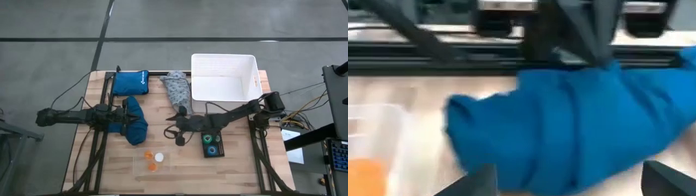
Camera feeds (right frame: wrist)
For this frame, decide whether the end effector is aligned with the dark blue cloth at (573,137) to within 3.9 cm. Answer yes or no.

no

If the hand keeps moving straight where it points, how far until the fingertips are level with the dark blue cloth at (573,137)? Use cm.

About 17 cm along the axis.

